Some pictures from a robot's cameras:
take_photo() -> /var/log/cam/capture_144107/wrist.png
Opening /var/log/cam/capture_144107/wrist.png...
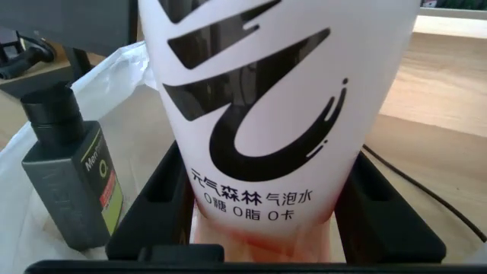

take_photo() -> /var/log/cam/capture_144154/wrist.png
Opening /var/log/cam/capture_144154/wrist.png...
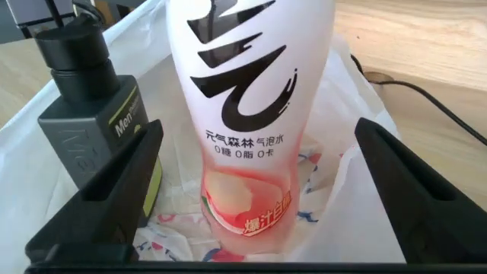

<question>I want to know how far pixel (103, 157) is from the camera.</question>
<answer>14.5 cm</answer>
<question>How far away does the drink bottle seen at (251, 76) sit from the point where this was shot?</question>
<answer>8.7 cm</answer>
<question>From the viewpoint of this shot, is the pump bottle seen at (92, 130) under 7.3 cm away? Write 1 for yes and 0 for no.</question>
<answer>0</answer>
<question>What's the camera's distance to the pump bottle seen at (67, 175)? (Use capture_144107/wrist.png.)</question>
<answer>17.8 cm</answer>
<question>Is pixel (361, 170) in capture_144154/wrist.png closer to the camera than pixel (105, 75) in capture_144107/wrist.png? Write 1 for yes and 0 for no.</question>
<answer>1</answer>
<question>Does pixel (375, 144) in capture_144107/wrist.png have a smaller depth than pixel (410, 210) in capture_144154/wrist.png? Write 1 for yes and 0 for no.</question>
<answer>0</answer>
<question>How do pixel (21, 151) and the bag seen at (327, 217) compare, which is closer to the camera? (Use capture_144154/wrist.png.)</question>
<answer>the bag seen at (327, 217)</answer>
